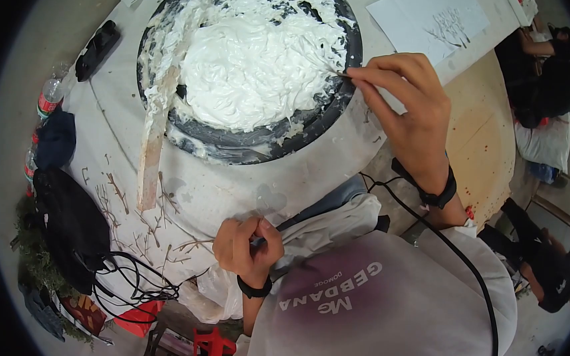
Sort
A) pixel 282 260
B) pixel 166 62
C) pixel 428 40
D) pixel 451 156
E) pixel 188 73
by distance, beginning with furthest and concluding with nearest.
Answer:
pixel 451 156, pixel 282 260, pixel 428 40, pixel 188 73, pixel 166 62

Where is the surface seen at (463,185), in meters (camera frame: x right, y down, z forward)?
(0.699, 0.036, 0.575)

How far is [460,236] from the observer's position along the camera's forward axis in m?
0.20

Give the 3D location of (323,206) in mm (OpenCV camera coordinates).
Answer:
(74, 55, 387)

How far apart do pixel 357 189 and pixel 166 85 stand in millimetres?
393

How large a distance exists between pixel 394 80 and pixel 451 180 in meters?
0.15

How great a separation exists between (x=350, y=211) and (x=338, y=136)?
17.5 centimetres

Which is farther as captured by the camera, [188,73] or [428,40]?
[428,40]

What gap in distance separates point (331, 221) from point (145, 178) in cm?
32.4

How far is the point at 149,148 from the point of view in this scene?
185 mm

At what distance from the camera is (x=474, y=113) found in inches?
19.09

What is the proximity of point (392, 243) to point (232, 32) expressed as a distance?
377 mm

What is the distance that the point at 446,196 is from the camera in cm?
19.7

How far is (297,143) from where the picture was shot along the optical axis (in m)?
0.23

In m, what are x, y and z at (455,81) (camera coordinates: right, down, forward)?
(0.566, -0.326, 0.451)

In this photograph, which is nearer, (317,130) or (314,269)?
(317,130)

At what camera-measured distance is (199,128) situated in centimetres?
21.2

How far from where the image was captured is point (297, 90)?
0.671 ft

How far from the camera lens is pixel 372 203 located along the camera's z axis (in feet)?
1.40

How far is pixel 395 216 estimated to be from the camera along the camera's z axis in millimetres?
1202

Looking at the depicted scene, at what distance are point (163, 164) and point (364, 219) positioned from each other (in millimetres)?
376

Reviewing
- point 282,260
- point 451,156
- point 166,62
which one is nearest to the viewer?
point 166,62

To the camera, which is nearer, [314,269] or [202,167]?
[202,167]
